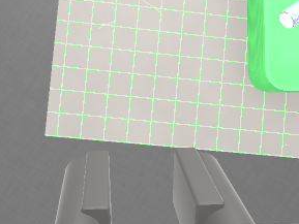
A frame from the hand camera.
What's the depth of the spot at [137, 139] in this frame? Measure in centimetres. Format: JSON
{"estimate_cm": 32.3}

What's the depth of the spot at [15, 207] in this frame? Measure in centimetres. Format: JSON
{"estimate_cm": 30.3}

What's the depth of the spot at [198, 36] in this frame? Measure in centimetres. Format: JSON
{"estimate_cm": 33.2}

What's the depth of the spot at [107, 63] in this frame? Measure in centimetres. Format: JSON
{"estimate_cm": 31.6}

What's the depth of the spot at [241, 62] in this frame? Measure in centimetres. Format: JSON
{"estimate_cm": 34.0}

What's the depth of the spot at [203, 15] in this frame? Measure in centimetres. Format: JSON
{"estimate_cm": 33.2}

